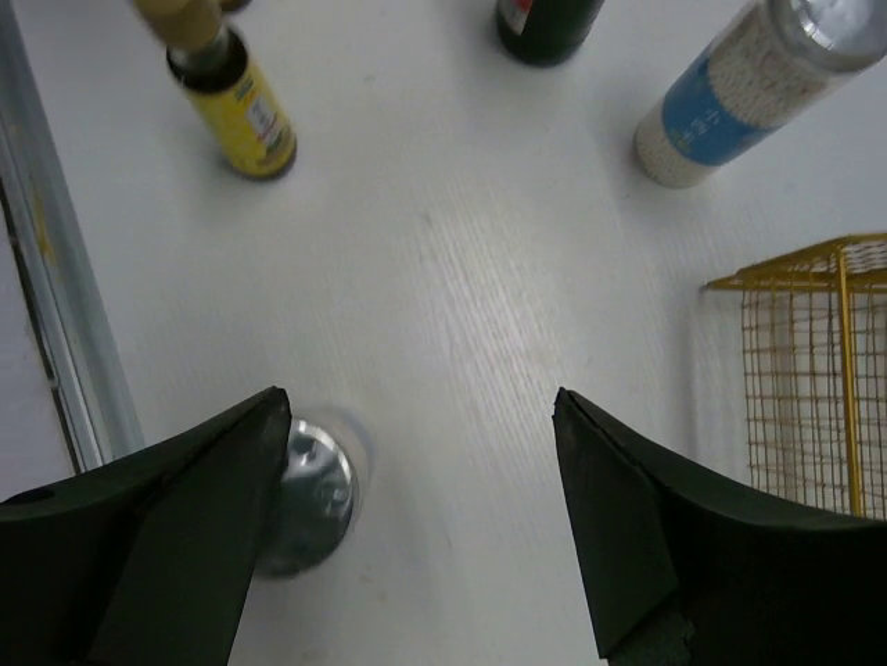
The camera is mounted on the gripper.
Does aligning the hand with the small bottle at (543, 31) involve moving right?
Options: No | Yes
Yes
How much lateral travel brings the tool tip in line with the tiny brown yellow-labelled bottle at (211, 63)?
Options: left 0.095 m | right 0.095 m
left 0.095 m
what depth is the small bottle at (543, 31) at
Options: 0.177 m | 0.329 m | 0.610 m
0.329 m
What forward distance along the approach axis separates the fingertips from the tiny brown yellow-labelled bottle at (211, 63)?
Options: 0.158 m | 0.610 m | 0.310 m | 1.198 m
0.158 m
